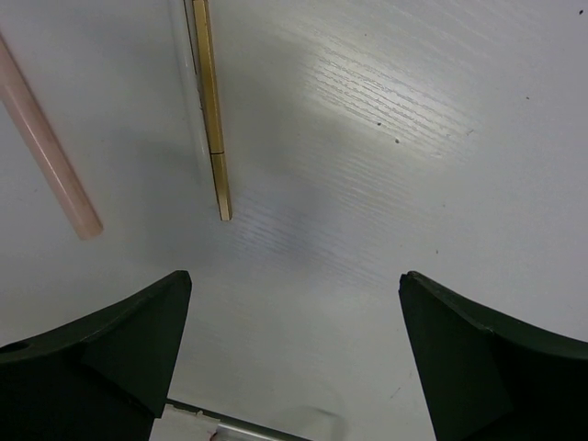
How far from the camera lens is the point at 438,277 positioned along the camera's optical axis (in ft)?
0.774

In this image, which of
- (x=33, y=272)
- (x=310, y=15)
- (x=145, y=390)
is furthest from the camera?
(x=33, y=272)

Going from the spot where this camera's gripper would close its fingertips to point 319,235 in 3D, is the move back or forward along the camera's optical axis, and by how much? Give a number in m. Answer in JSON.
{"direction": "forward", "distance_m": 0.072}

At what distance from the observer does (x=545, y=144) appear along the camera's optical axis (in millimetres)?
205

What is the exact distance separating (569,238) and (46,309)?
34.2 centimetres

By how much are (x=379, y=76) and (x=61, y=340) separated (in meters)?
0.177

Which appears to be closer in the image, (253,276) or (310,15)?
(310,15)

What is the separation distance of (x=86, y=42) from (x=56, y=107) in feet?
0.125

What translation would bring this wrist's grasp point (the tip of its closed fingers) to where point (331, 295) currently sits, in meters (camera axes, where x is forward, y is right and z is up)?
(0.089, 0.023, -0.025)

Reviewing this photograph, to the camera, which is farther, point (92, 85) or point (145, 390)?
point (92, 85)

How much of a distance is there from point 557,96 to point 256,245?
0.188m

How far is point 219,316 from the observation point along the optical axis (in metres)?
0.241

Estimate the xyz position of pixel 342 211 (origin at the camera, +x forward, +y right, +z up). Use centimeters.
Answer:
(21.6, 2.5, 0.8)

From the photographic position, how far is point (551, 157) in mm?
208

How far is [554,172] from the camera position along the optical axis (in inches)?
8.32

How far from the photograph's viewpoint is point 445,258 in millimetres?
231

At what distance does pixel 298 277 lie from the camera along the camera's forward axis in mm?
232

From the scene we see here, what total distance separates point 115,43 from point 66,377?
167 mm

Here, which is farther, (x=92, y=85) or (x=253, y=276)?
(x=253, y=276)

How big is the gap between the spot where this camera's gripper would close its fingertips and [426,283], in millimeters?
52

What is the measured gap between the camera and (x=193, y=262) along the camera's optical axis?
0.225 metres

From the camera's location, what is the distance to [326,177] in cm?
20.8

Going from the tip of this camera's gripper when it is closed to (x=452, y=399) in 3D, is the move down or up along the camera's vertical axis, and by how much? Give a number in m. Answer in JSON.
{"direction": "down", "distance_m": 0.027}

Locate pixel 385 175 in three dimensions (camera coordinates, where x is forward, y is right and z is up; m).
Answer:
(0.208, 0.049, 0.029)

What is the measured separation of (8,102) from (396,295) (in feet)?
0.813

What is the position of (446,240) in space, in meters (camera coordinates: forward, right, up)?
(0.226, 0.092, -0.010)

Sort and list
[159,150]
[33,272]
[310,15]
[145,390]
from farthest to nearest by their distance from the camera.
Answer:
[33,272], [159,150], [310,15], [145,390]
